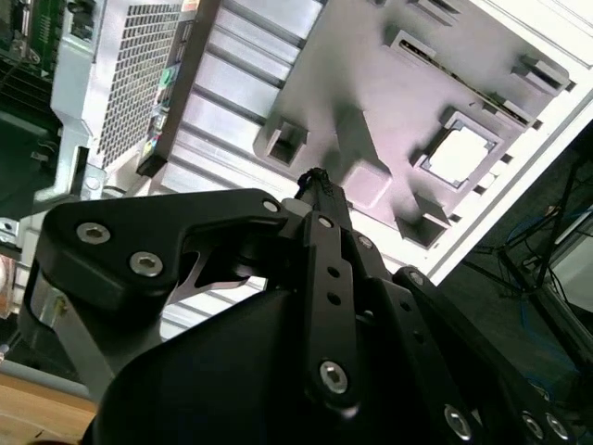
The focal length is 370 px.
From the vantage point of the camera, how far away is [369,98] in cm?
33.8

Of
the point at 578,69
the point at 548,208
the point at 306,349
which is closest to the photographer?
the point at 306,349

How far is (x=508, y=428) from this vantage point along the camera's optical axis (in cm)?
7.8

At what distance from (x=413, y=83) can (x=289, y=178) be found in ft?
0.494

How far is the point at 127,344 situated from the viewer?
0.230ft

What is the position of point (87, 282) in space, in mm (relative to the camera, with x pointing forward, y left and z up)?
(69, 40, -12)

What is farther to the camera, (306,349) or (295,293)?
(295,293)

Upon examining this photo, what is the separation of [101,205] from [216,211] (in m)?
0.029

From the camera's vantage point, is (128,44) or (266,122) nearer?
(128,44)

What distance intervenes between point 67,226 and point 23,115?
0.363 metres

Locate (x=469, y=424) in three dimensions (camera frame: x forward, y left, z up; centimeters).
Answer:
(6.7, -3.2, -3.7)

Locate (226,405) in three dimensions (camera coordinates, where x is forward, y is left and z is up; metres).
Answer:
(0.058, 0.011, -0.030)

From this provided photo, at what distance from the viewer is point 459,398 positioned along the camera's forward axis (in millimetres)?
72

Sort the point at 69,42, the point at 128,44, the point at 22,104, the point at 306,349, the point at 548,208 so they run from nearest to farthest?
1. the point at 306,349
2. the point at 69,42
3. the point at 128,44
4. the point at 22,104
5. the point at 548,208

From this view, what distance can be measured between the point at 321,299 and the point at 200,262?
38 mm

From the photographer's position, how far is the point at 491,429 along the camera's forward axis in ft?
0.269

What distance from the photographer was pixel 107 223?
7.9cm

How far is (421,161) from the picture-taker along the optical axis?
35.4cm

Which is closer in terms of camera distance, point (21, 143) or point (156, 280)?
point (156, 280)

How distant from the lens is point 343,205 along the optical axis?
5.89 inches

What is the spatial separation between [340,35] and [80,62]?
21.4 cm

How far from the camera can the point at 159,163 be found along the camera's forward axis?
359mm

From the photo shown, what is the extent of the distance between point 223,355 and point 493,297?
5.555 ft
